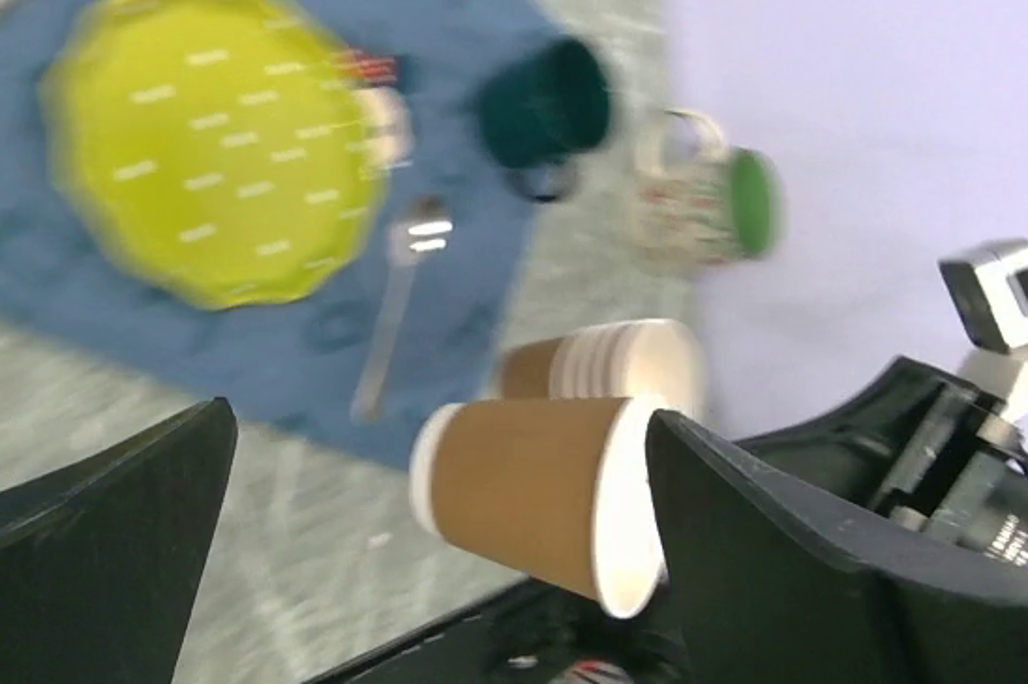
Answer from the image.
In a per-half count of items, which half's total, right or left, does the yellow-green dotted plate at [220, 175] not add to?

right

A robot reported the tan cup at [533, 484] as the less distant object compared with the dark green mug at [546, 124]. Was that report accurate?

yes

